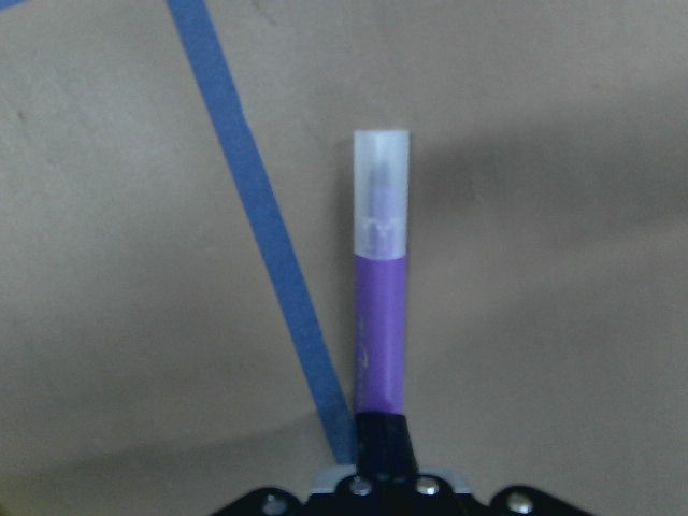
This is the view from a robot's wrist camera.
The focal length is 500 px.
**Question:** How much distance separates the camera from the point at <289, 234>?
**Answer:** 15cm.

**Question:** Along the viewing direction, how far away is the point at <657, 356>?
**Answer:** 16cm.

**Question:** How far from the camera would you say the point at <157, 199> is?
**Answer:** 15cm.

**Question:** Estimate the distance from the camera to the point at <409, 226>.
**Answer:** 15cm.

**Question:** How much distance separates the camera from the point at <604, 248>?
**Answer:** 15cm.

